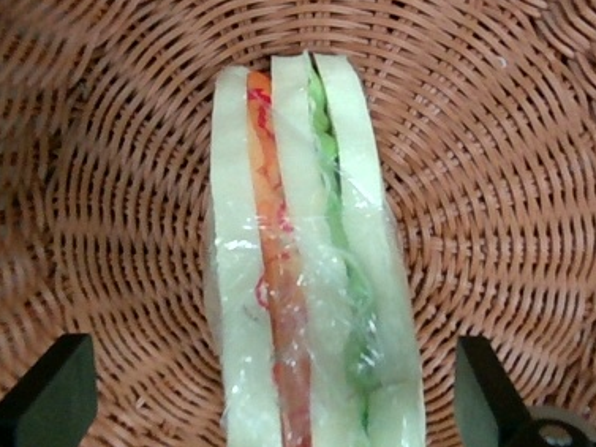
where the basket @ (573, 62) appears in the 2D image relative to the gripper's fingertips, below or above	above
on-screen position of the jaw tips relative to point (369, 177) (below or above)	below
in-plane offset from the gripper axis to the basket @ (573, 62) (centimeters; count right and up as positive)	[+10.2, +7.3]
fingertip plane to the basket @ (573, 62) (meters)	0.069
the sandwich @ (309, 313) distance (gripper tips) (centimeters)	1.5
